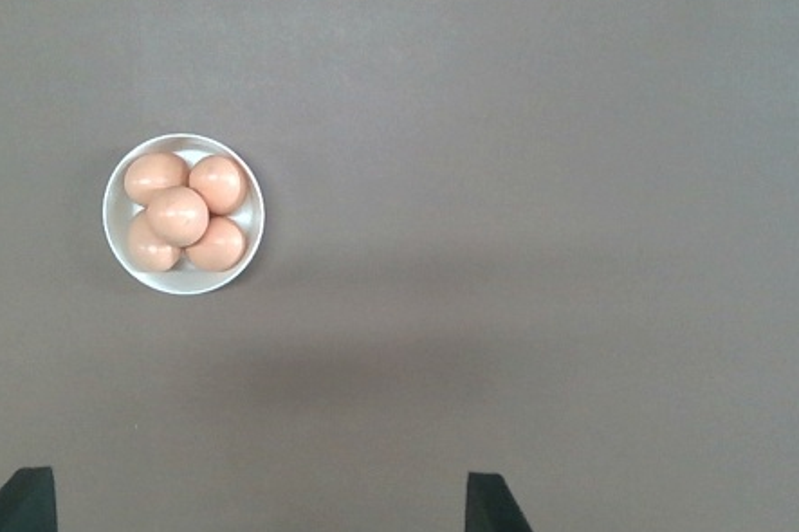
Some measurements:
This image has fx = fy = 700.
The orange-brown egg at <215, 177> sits 36.6 centimeters from the gripper's fingertips.
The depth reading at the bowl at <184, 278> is 53.4 centimeters.
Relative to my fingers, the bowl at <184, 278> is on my left.
